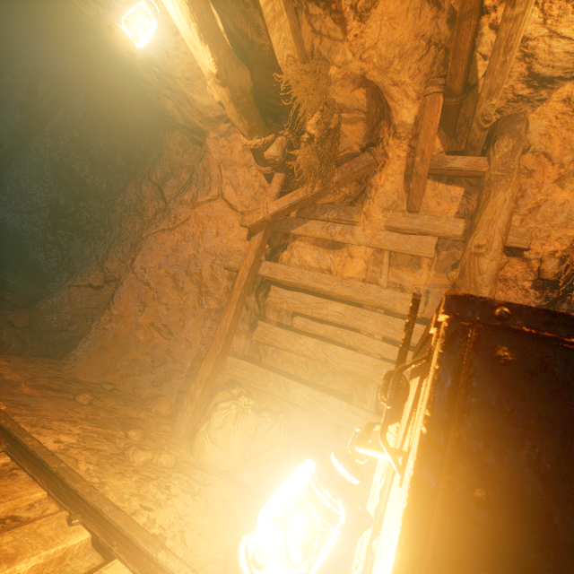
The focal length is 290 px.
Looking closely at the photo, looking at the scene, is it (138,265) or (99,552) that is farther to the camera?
(138,265)

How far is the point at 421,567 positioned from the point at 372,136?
13.1 ft

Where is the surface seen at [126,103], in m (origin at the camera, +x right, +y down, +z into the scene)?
(-3.37, -3.83, 6.00)

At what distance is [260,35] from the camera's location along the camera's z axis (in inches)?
127

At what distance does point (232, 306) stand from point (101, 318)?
2.41 metres

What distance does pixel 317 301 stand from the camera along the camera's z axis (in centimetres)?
350

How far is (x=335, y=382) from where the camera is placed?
3715mm

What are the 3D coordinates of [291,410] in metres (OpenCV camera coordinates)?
(0.05, 1.60, 3.73)

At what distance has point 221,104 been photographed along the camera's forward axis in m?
3.33

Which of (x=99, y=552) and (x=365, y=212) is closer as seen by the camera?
(x=99, y=552)

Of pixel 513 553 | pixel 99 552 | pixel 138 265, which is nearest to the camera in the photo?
pixel 513 553

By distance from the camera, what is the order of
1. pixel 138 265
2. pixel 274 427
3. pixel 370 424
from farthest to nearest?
pixel 138 265
pixel 274 427
pixel 370 424

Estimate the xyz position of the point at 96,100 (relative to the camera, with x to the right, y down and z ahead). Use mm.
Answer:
(-4397, -4293, 6621)

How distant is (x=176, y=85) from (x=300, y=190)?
2562 mm

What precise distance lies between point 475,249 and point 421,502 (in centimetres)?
289

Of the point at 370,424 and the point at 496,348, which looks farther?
the point at 370,424

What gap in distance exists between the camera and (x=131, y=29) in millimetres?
2297

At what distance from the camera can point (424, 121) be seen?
3.05 m

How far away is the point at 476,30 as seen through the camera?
7.79 feet

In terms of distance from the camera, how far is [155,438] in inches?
117

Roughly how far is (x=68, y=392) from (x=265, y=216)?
3194 millimetres

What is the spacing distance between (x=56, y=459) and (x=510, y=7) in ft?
14.3

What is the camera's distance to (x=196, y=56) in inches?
109
